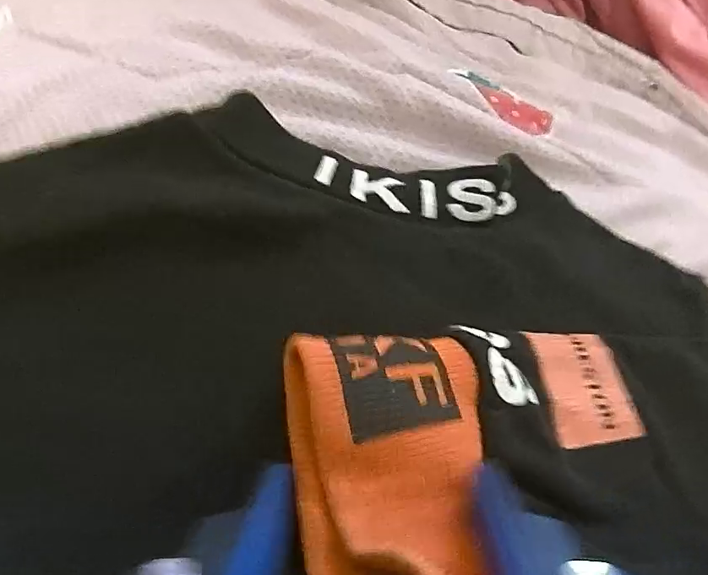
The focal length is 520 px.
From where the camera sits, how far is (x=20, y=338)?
114 mm

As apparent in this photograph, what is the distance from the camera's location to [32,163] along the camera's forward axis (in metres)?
0.150

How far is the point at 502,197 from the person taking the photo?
0.219 metres

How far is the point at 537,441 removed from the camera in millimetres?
139

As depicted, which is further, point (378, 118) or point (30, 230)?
point (378, 118)

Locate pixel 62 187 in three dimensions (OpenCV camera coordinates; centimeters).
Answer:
(-9.2, -3.4, 14.5)

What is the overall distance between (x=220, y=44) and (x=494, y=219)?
16.1 cm

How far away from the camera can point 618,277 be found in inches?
8.34

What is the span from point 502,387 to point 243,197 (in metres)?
0.100

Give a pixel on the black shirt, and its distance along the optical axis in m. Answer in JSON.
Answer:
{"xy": [40, 336], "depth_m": 0.116}

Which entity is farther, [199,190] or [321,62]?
[321,62]

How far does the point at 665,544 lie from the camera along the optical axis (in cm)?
13.0

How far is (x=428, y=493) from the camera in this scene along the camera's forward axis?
0.339 ft

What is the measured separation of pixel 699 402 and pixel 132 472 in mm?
203

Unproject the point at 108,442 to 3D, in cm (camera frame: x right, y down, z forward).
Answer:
(-5.6, 3.4, 10.5)

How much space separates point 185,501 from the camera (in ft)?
0.338

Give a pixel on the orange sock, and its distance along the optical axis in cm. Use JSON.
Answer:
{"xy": [387, 488], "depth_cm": 10.4}

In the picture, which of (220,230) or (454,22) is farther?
(454,22)

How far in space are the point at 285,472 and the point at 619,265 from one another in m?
0.184
